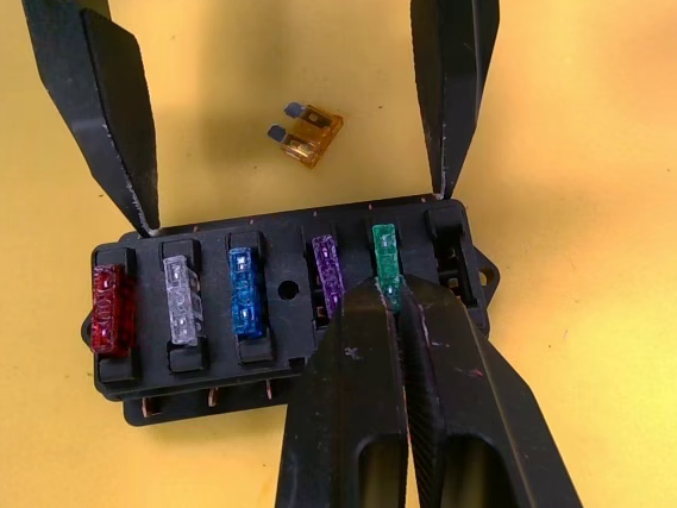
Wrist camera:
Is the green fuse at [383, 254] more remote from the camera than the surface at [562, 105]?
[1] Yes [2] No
[2] No
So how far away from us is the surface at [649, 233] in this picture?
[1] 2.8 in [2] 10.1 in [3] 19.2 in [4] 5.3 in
[4] 5.3 in
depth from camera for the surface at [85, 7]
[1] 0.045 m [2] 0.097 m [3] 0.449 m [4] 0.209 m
[2] 0.097 m
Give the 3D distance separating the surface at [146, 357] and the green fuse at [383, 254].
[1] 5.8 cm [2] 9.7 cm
[1] 5.8 cm
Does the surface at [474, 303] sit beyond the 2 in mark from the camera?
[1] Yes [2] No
[1] Yes
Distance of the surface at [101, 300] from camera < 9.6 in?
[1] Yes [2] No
[1] Yes
